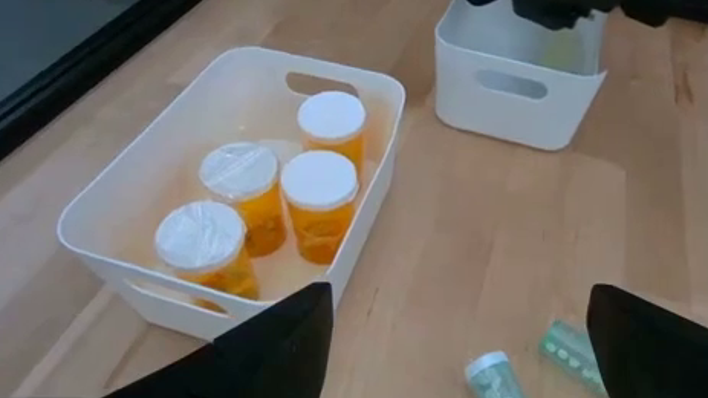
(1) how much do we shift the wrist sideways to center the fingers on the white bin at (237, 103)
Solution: Left 14.4 centimetres.
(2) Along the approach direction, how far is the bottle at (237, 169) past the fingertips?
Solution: Approximately 19.1 centimetres.
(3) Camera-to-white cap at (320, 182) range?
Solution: Approximately 29.3 centimetres.
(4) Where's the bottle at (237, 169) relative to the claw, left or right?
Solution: Left.
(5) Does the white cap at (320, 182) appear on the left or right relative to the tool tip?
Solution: Left.
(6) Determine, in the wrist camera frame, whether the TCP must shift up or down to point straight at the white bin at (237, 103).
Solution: Up.
